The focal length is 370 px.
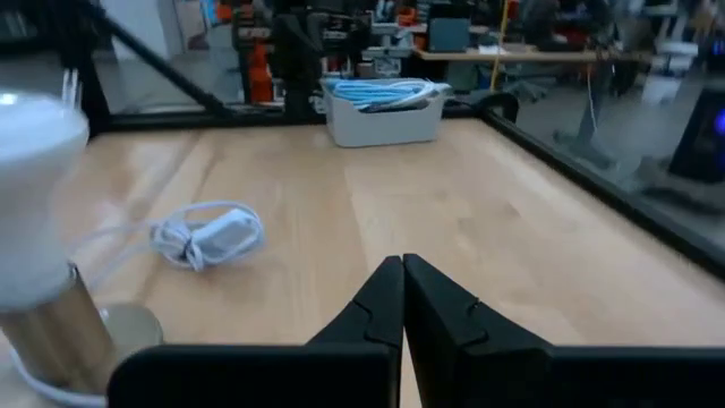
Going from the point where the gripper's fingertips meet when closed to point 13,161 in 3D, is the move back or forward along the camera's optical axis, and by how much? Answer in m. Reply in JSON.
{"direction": "forward", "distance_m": 0.035}

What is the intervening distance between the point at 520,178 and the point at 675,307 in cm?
23.1

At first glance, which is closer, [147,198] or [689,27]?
[147,198]

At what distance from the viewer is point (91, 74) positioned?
61.0cm

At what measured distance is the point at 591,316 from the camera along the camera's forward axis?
0.267 metres

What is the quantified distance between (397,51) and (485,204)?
6.431ft

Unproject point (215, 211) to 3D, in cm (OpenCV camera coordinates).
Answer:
(-16.7, 0.8, 40.4)

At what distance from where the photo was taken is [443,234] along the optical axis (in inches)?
14.28

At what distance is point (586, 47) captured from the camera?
7.688 ft

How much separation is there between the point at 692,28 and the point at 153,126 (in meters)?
3.703

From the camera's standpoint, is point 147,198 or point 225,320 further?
point 147,198

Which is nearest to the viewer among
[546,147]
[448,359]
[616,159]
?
[448,359]

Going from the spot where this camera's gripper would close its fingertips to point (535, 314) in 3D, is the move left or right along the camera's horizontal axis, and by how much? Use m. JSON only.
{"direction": "right", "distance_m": 0.116}

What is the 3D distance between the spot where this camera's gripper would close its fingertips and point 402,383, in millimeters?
146

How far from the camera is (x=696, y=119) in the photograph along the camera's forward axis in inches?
76.67

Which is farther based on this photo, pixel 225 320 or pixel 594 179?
pixel 594 179

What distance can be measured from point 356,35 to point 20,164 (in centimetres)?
52.6

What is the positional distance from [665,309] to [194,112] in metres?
0.738

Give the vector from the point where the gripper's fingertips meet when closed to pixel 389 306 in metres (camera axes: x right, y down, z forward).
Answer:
(-0.006, 0.001, -0.039)

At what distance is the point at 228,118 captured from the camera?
67.7 centimetres

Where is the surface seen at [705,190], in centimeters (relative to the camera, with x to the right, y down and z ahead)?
(188.8, -7.4, 199.1)

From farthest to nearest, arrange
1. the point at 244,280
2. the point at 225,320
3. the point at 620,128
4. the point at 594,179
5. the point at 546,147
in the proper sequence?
the point at 620,128, the point at 546,147, the point at 594,179, the point at 244,280, the point at 225,320

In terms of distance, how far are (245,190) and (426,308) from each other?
0.407 m

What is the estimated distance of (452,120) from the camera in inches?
27.52

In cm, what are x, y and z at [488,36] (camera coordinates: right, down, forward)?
(79.6, -107.8, 232.3)

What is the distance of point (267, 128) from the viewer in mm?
660

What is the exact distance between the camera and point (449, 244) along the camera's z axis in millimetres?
348
